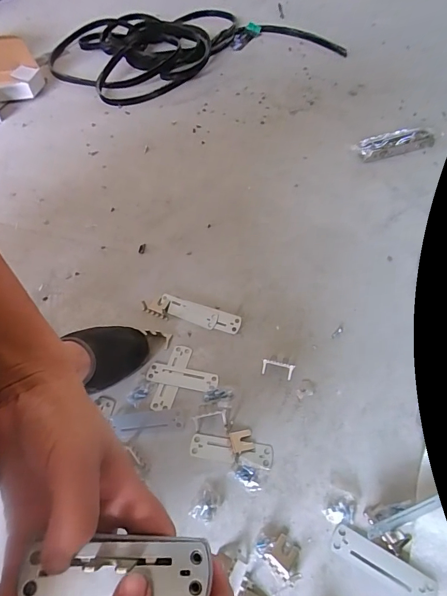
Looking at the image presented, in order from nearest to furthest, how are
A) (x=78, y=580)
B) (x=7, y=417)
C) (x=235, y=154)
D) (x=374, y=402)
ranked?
(x=78, y=580) → (x=7, y=417) → (x=374, y=402) → (x=235, y=154)

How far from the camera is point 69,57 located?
1205 mm

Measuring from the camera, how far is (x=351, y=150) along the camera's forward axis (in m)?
0.751

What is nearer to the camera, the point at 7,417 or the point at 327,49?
the point at 7,417

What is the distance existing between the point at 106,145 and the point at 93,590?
0.854 metres

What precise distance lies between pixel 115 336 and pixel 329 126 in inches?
26.76

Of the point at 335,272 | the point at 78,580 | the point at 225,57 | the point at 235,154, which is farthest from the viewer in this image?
the point at 225,57

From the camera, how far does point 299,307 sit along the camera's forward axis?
0.551m

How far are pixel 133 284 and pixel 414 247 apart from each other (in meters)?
0.457

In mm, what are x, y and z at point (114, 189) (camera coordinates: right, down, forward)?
(-221, -218, 752)

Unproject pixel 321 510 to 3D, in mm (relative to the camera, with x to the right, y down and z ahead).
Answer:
(104, 224, 389)

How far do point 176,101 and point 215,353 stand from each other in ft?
2.397

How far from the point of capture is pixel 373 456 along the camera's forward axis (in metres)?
0.422

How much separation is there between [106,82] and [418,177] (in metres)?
0.825

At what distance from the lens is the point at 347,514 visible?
386mm

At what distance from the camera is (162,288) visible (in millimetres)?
584

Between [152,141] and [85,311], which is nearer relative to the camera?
[85,311]

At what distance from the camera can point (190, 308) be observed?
1.816ft

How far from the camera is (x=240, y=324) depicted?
1.744 feet

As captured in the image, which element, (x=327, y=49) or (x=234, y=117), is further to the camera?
(x=327, y=49)

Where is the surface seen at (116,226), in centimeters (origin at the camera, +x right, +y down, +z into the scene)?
(-19.4, -13.1, 67.6)

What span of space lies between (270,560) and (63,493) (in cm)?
27.4

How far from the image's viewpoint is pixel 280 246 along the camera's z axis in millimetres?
636
